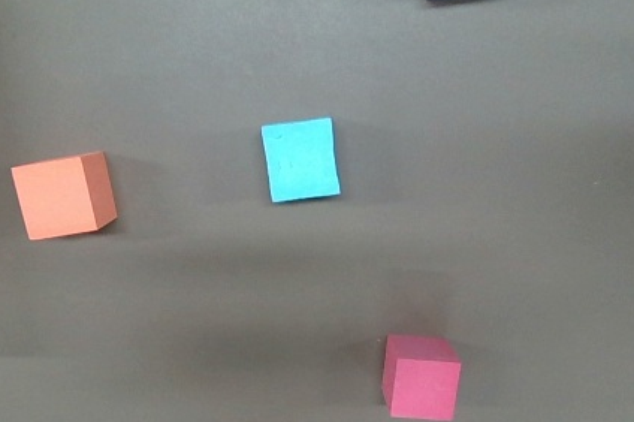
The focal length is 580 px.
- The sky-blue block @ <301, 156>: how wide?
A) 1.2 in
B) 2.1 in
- B
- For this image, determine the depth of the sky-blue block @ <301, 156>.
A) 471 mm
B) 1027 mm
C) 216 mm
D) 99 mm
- A
